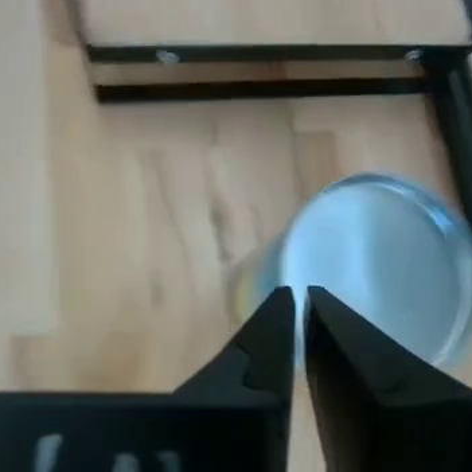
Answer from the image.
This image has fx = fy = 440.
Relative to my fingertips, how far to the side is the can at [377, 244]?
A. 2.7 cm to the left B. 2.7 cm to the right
B. 2.7 cm to the right
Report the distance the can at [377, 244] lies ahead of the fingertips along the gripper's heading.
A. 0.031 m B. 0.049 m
A. 0.031 m
